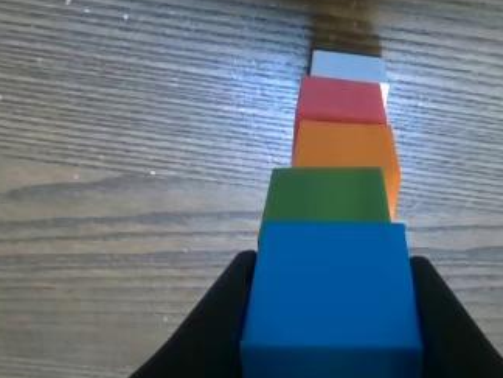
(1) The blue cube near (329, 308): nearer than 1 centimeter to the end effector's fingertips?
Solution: No
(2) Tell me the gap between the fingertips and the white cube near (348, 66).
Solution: The white cube near (348, 66) is 0.093 meters away.
